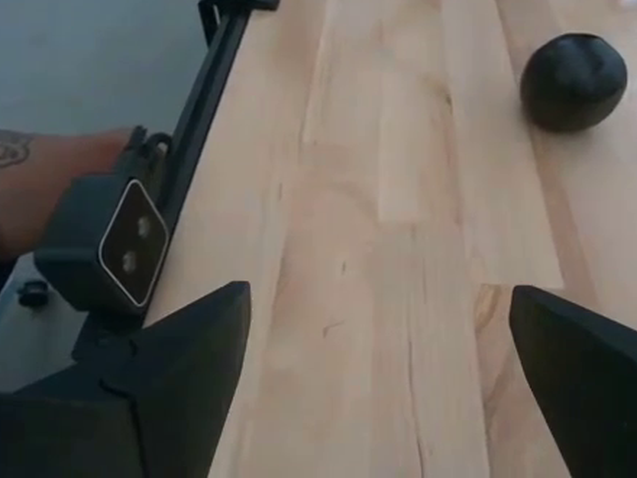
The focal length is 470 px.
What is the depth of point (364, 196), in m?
0.26
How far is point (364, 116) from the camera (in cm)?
29.7
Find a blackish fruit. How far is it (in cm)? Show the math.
Location: (575, 74)
Opposite edges: (538, 49), (605, 117)
Size in the image = √((605 - 538)² + (117 - 49)²) = 95 px
Real size ≈ 5.6 cm
Depth = focal length · real size / size in the image = 470 · 5.6 / 95 = 27.7 cm
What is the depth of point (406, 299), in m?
0.22
